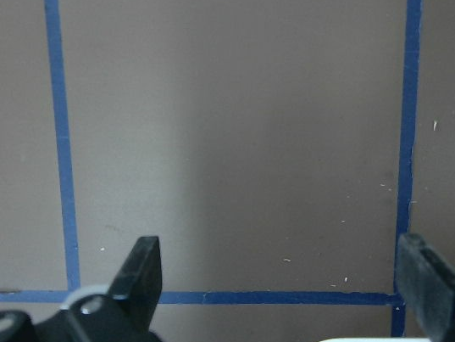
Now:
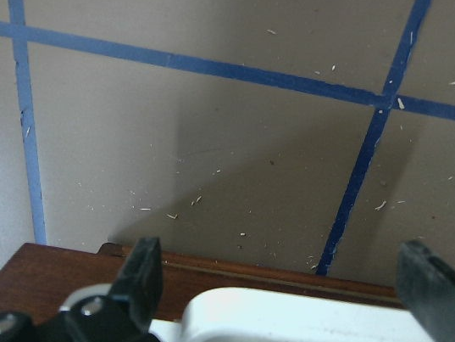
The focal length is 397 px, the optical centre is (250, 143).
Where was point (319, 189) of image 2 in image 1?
out of view
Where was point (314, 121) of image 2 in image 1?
[342, 327]
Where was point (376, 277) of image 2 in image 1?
out of view
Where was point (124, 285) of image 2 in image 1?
on the gripper
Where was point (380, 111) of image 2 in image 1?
[398, 307]
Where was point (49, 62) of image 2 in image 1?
hidden
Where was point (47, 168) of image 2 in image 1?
out of view
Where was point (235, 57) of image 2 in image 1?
[262, 285]
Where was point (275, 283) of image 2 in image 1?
out of view
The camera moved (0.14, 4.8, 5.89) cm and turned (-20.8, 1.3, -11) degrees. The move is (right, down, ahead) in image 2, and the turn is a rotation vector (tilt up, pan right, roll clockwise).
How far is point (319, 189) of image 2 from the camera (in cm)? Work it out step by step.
In image 1: out of view, so can't triangulate
Estimated depth ≈ 29.1 cm
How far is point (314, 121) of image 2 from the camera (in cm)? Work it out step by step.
In image 1: (342, 327)
Lens distortion: small
Corrected for the turn = (342, 327) rotated by (20.8, -1.3, 11) degrees = (304, 183)
Parallax in y = 183 - 121 = 62 px
Pixels from centre = 183 - 143 = 40 px
Depth = (focal length × move down - pixels from centre × move ahead) / parallax = (397 × 4.8 - 40 × 5.89) / 62 = (1905.6 - 235.6) / 62 = 1670 / 62 = 26.9 cm
